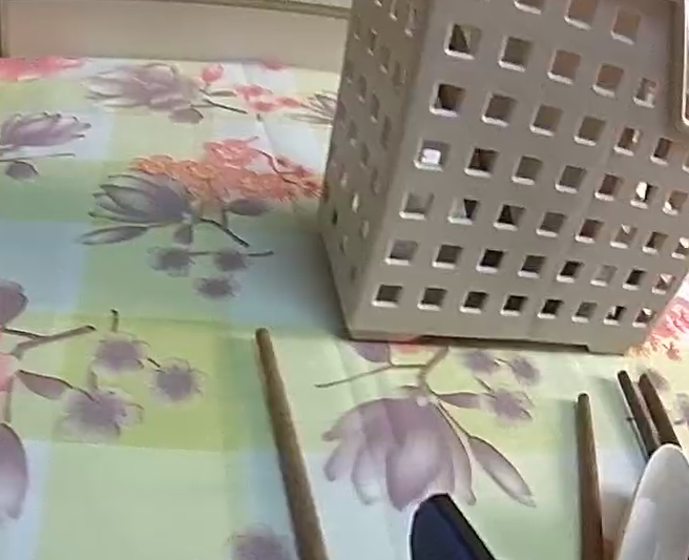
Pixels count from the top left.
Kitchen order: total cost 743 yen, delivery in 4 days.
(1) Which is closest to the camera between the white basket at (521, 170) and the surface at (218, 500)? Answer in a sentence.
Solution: The nearer to the camera, of the white basket at (521, 170) and the surface at (218, 500), is the surface at (218, 500).
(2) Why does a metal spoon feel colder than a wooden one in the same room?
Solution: Metal conducts heat away from your hand faster than wood does, so it feels colder even at the same temperature.
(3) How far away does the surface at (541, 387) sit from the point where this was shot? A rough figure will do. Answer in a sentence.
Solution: The surface at (541, 387) has a depth from the camera of 24 cm.
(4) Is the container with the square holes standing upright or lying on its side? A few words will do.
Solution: Standing upright
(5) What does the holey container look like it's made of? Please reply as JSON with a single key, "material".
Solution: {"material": "plastic"}
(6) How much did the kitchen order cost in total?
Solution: The kitchen order cost 743 yen in total.
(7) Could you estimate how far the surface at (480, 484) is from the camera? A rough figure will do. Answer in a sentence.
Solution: In camera coordinates, the surface at (480, 484) has a depth of 20 cm.
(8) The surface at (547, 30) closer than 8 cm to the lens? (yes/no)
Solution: No.
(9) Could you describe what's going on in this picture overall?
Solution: A light grey or beige container full of square holes stands on a surface covered with a bright floral cloth in green, blue and pink. Several thin brown sticks lie in front of it, along with a dark rounded object and part of something white at the bottom edge.
